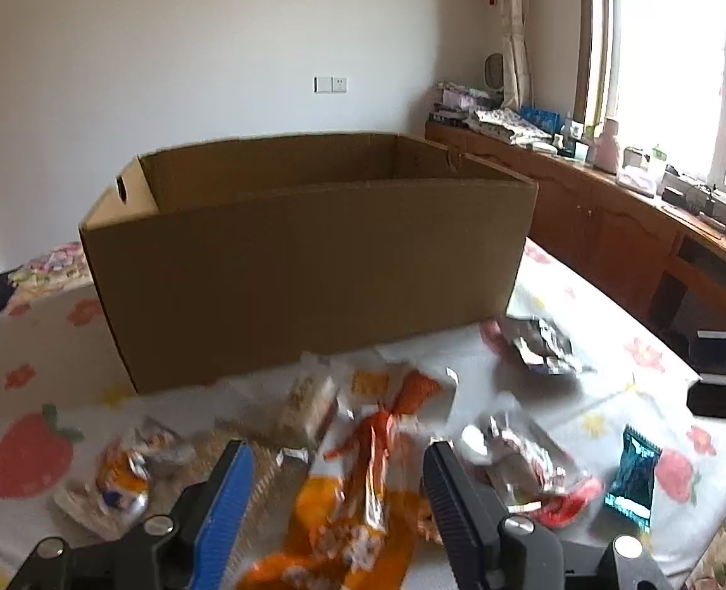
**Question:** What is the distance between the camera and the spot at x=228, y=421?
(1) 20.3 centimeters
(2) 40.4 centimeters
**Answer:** (1)

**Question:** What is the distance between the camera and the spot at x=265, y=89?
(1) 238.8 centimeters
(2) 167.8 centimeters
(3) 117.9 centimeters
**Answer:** (2)

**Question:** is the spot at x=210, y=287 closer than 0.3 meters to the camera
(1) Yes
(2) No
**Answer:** (1)

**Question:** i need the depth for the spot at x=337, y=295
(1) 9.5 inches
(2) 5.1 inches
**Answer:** (1)

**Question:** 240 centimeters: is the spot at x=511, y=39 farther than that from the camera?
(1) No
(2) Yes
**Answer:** (1)

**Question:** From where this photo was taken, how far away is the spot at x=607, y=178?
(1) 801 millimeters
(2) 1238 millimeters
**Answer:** (2)

